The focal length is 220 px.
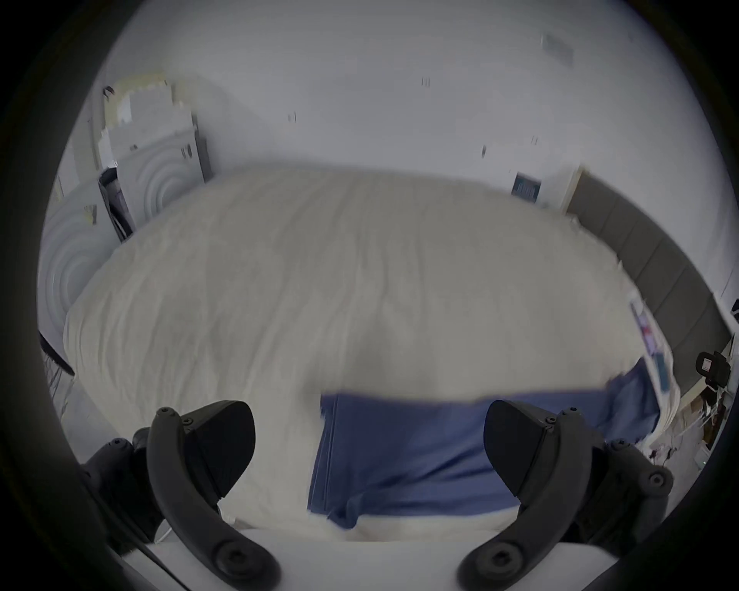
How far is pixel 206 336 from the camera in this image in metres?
0.27

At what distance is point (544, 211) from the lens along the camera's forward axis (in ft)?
2.60

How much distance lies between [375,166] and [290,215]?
27.19 inches

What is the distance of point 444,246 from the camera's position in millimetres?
460

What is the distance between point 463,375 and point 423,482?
0.483ft

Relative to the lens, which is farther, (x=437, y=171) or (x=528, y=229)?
(x=437, y=171)

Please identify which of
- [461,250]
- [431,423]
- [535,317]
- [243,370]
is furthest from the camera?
[461,250]

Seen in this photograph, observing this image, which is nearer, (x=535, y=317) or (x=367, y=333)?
(x=367, y=333)

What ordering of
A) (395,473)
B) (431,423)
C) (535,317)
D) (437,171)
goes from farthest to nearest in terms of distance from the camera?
1. (437,171)
2. (535,317)
3. (431,423)
4. (395,473)

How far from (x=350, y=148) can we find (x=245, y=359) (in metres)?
1.07

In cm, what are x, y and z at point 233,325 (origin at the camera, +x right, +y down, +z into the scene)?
(-20.6, 4.4, 28.6)

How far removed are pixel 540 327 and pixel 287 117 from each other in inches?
51.78

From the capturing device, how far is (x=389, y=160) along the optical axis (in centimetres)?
95.4

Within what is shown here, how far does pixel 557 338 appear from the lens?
1.003 feet

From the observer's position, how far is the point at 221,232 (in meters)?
0.46

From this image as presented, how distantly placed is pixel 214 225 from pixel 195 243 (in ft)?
0.28

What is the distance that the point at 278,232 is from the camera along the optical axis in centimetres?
45.6

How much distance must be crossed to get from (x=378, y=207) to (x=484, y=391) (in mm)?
506

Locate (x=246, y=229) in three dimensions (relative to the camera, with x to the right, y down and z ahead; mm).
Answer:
(-305, -164, 466)

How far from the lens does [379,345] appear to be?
287 millimetres

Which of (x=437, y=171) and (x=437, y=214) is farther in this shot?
(x=437, y=171)

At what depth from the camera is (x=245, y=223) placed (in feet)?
1.60

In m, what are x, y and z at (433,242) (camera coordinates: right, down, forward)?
(0.142, -0.120, 0.464)
